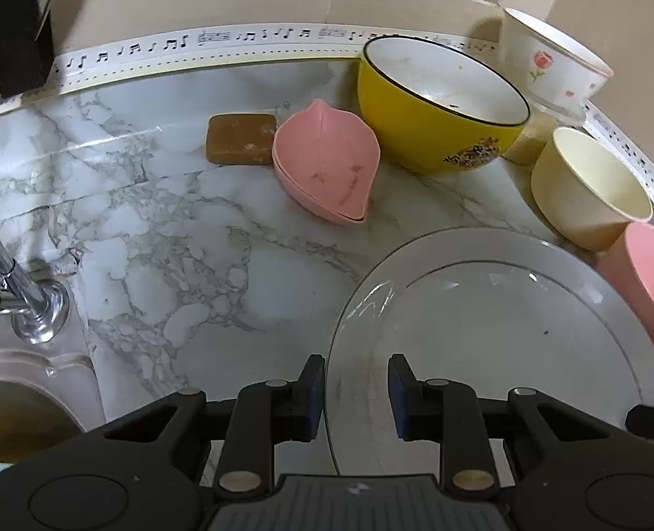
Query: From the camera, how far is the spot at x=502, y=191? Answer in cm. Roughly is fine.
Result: 31cm.
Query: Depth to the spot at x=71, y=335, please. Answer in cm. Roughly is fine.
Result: 18cm.
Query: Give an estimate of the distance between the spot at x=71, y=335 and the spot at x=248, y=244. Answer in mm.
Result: 115mm.
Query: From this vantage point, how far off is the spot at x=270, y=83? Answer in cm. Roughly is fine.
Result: 28cm.
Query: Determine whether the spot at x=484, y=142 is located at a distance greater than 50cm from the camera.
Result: No.
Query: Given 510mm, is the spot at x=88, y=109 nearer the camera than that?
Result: Yes.
